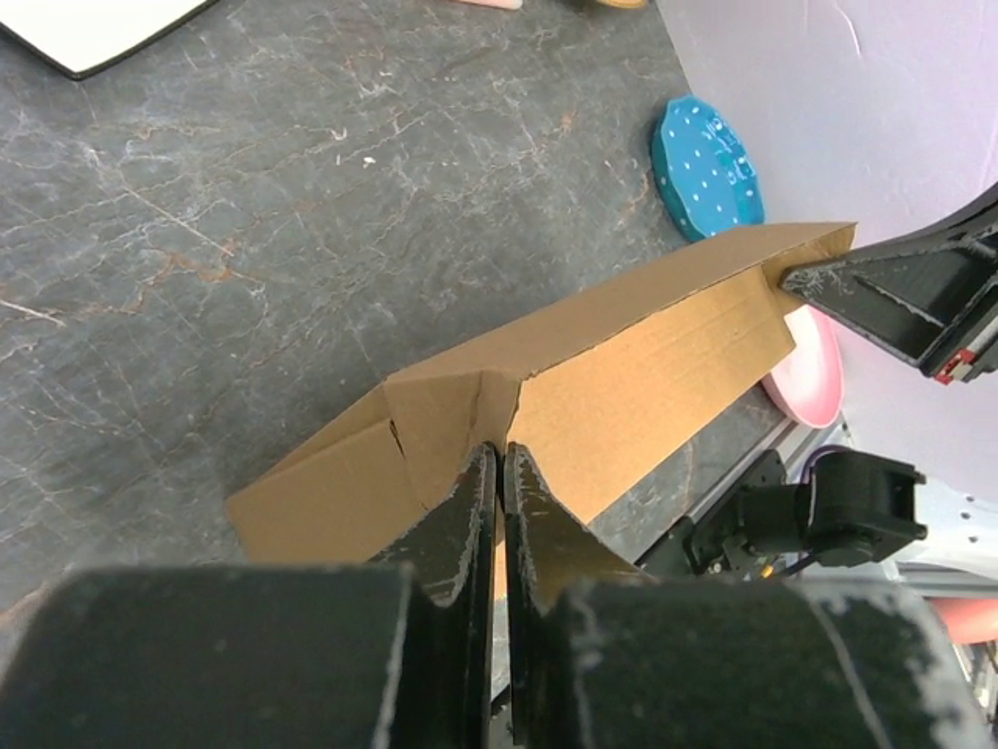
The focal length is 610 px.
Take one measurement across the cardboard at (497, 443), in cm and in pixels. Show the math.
True span ≈ 29.8 cm
Opposite edges: (246, 553), (781, 321)
Span in pixels = √((781 - 246)² + (553 - 321)²) = 583 px
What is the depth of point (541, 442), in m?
0.194
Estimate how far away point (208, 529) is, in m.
0.298
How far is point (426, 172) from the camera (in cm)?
43.9
